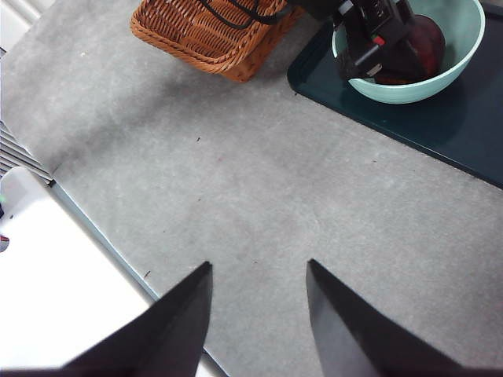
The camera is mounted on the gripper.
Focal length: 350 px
- Are my fingertips within 500 mm of the plum near [430, 41]?
- yes
- I'm trying to aim at the bowl near [413, 88] — tell me the sideways and up/down shift. Measure in millimeters.
- Move 123 mm right and 43 mm up to align with the bowl near [413, 88].
- How far should the end effector advance along its axis to be level with the bowl near [413, 88], in millimeters?
- I'd say 188 mm.
